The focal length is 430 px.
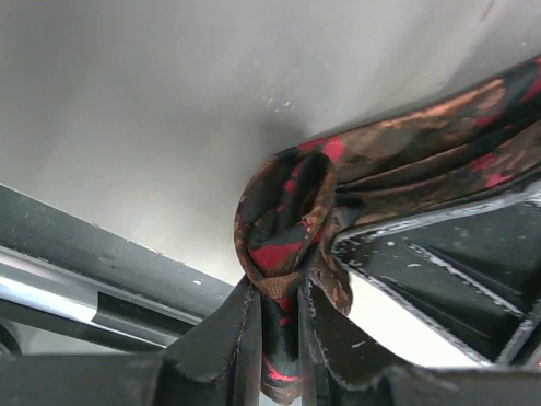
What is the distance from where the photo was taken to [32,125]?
0.485 feet

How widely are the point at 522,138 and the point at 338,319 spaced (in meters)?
0.150

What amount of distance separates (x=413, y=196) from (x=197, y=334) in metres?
0.131

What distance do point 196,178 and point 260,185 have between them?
0.031 metres

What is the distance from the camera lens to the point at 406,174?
0.634 feet

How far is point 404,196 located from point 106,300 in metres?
0.147

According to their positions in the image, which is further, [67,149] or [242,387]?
[67,149]

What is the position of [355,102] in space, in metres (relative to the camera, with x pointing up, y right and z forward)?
(0.041, 0.035, 0.179)

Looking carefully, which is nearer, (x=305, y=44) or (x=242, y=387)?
(x=242, y=387)

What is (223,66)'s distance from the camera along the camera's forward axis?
157 millimetres

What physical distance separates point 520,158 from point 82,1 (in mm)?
182

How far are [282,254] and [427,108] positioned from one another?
107 millimetres

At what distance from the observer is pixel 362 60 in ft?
0.559

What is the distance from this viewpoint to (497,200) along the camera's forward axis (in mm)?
147

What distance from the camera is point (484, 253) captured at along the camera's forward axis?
0.511 feet

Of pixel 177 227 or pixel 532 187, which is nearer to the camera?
pixel 532 187

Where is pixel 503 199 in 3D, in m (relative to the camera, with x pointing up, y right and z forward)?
(0.001, 0.081, 0.146)

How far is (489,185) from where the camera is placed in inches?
7.12

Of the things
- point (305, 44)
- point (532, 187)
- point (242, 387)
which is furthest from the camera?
point (305, 44)

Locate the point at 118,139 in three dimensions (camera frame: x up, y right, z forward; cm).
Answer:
(2.3, -5.6, 15.9)

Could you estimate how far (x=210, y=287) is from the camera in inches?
8.93

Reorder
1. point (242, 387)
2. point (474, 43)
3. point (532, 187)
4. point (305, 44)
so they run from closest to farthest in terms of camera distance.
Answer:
point (242, 387) < point (532, 187) < point (305, 44) < point (474, 43)

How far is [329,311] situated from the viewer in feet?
0.337
